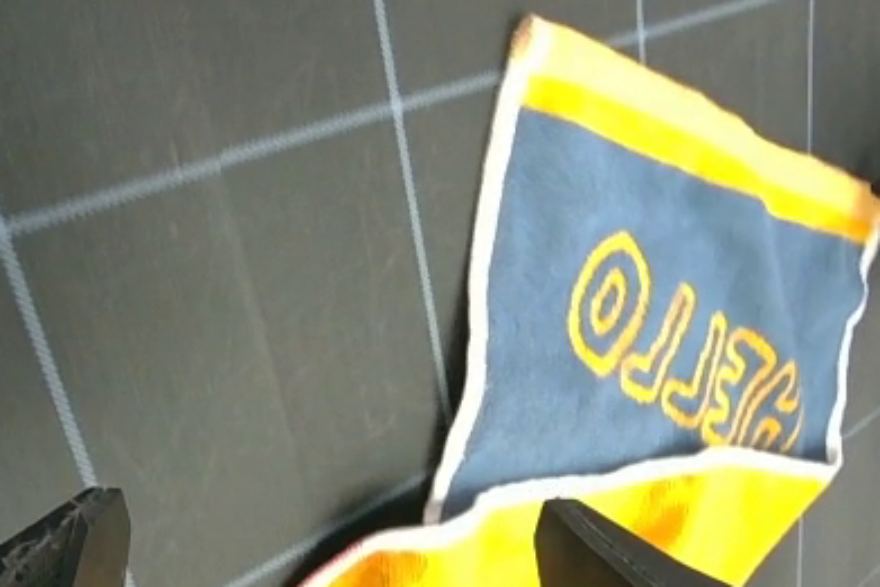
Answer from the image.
gripper pushed 30 centimetres where it points... still short of the towel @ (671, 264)? Answer yes or no.
Answer:
no
Relative to where the hand is now, is the towel left or right?
Answer:
right
